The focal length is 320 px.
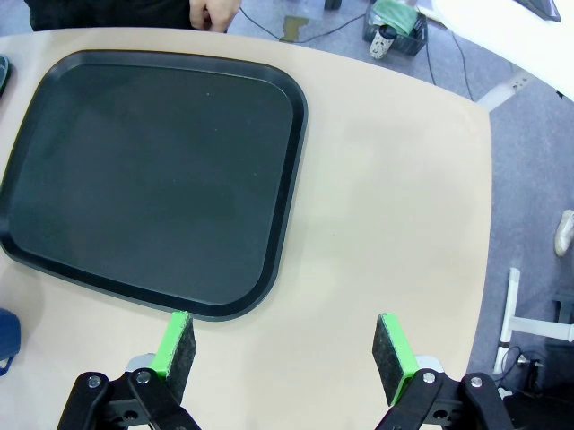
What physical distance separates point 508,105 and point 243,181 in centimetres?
172.9

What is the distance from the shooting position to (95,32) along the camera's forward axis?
329 mm

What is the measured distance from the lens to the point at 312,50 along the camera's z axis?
1.138 feet

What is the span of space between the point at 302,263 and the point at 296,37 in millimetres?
1365

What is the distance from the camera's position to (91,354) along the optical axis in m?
0.279

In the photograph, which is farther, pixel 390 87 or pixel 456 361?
pixel 390 87

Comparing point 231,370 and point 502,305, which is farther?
point 502,305

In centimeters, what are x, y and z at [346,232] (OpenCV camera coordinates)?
(5.9, 0.9, 32.1)

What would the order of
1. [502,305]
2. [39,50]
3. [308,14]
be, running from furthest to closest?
1. [308,14]
2. [502,305]
3. [39,50]

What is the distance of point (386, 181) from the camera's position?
0.332 meters

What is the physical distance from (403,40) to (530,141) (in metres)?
0.874

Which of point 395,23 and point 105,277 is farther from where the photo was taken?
point 395,23

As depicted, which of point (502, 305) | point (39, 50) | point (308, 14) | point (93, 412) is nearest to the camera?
point (93, 412)

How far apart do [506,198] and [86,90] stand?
1.610 m

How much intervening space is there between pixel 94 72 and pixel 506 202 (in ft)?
5.258

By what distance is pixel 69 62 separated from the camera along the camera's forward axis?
31.2 centimetres

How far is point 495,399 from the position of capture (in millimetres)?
84

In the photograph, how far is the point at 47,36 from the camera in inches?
12.67

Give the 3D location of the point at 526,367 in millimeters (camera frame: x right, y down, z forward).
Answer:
(1215, 736, 1204)

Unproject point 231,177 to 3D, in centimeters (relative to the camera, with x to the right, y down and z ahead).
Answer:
(-5.5, -4.5, 31.4)

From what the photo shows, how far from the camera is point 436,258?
32.6cm

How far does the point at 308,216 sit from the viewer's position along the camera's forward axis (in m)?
0.319

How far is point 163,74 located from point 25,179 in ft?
0.689
